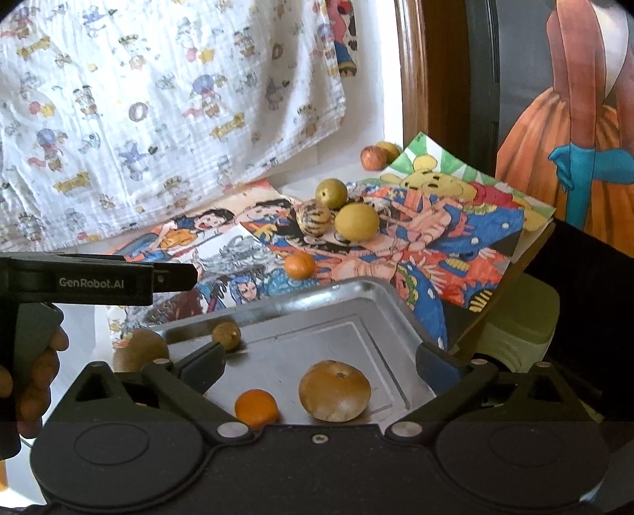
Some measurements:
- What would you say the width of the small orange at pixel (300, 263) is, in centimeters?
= 3.7
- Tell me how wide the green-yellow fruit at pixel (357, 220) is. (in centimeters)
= 6.1
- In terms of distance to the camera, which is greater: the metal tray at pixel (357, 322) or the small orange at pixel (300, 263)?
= small orange
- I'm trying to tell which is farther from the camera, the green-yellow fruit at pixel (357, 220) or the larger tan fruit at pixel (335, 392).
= green-yellow fruit
